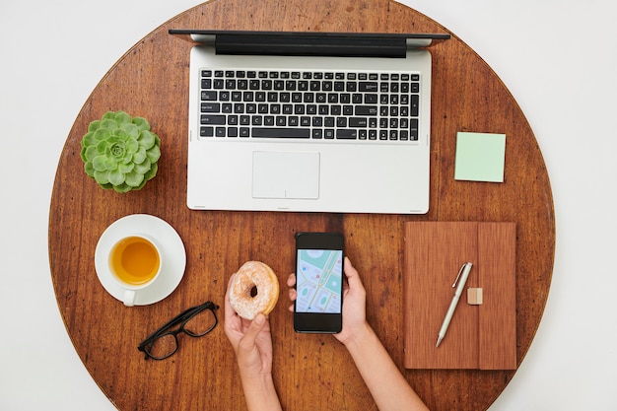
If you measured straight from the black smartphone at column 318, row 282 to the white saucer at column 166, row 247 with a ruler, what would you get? The direct distance between the black smartphone at column 318, row 282 and the white saucer at column 166, row 247 works out to 9.5 in.
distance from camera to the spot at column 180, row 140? From the lens, the spot at column 180, row 140 is about 39.3 in away.
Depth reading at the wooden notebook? From where the picture was taken, the wooden notebook is about 38.7 in away.
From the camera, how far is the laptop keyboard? The laptop keyboard sits 38.6 in from the camera.
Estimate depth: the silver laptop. The camera is separated from the silver laptop by 38.6 in.
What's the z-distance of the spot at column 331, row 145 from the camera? Along the camera's viewing axis, the spot at column 331, row 145 is 38.7 in out.
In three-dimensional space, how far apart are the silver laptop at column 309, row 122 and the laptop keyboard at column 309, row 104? From the silver laptop at column 309, row 122 to the laptop keyboard at column 309, row 104 it is 1.1 in.
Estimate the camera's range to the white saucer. The estimated depth of the white saucer from the camera is 38.7 in.
